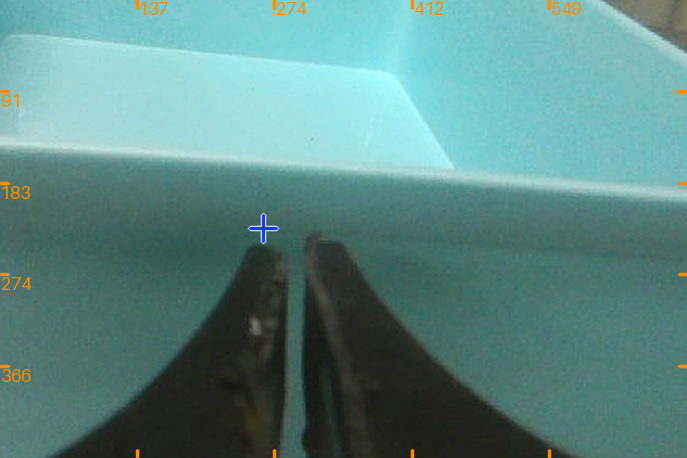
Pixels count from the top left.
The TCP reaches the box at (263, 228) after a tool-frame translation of 0.5 centimeters left, 0.3 centimeters up and 2.8 centimeters forward.
